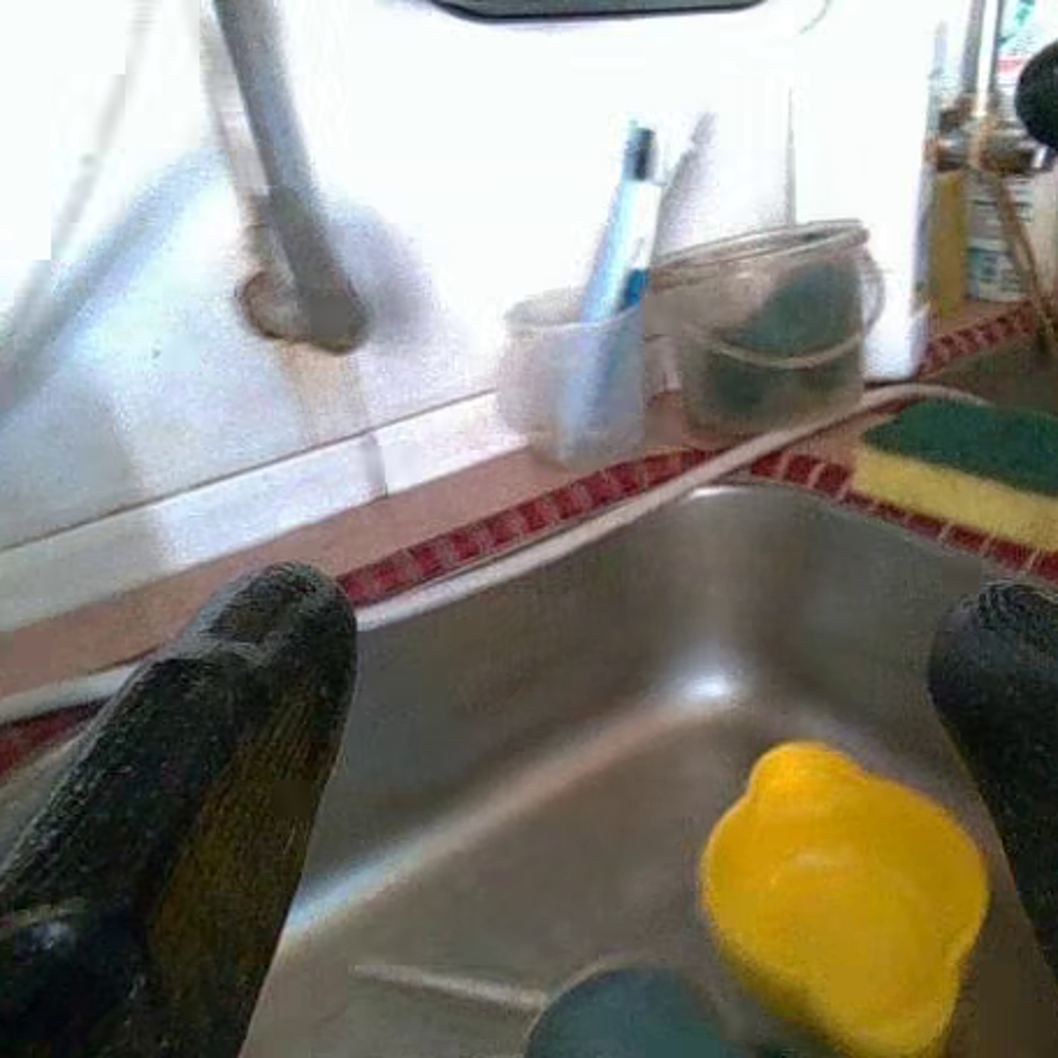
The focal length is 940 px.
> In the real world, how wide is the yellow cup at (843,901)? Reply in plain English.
Side to side, the width of the yellow cup at (843,901) is about 107mm.
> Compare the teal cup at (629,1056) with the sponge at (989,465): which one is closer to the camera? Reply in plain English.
Of the teal cup at (629,1056) and the sponge at (989,465), the shallower in depth is the teal cup.
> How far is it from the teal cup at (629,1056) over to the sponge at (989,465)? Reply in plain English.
The segment joining the teal cup at (629,1056) and the sponge at (989,465) has a length of 264mm.
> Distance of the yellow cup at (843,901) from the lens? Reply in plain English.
From where the picture was taken, the yellow cup at (843,901) is about 362mm away.
